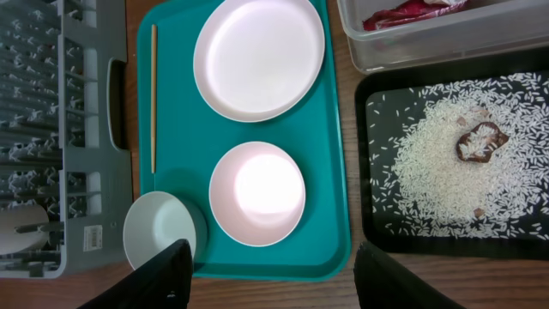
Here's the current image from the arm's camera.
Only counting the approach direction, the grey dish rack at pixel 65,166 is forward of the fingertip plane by 9.6 inches.
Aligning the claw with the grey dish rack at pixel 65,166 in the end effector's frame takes 10.6 inches left and 3.7 inches down.
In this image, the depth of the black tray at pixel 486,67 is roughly 11.3 inches.
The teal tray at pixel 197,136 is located 13.3 inches from the end effector's fingertips.
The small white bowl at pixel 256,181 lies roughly 10.4 inches from the fingertips.
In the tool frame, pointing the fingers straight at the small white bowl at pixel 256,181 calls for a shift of 0.9 inches left and 4.3 inches down.
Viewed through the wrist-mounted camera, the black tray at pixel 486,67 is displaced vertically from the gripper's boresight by 1.3 inches up.
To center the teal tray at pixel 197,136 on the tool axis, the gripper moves 4.4 inches left and 3.0 inches down.
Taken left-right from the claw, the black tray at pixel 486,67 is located 8.7 inches right.
